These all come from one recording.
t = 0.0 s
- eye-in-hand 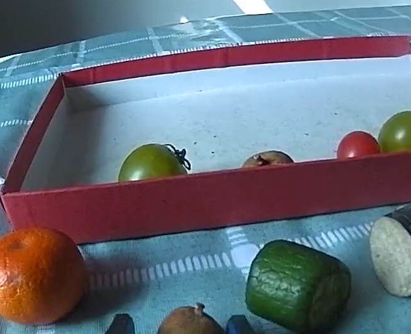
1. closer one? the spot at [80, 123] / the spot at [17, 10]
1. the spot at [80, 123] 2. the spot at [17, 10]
1
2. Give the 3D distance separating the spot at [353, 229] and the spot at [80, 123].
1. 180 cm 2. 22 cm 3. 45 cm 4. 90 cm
2
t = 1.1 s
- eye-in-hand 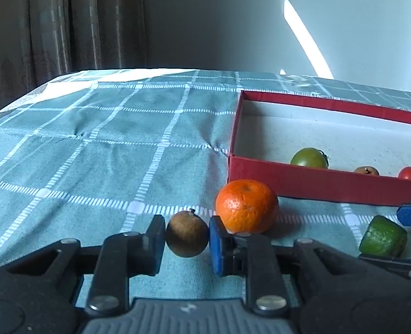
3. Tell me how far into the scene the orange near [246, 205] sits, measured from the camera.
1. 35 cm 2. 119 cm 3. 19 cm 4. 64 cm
3
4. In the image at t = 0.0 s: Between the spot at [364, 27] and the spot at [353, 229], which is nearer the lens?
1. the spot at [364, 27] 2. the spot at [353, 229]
2
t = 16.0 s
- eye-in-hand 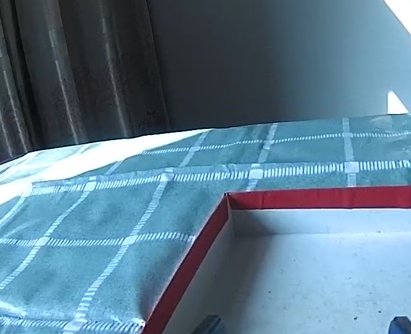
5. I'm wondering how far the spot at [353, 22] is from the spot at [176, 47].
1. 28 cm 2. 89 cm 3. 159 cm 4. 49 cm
4
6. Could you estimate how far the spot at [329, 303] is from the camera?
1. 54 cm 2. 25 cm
2
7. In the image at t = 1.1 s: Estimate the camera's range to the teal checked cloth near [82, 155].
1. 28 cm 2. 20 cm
1
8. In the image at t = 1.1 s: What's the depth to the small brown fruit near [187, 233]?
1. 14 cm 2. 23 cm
1
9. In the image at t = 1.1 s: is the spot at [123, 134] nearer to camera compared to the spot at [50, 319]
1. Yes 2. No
2
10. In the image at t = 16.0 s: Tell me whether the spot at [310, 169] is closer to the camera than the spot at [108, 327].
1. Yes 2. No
2
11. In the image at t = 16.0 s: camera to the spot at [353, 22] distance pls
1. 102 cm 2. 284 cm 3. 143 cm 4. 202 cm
1
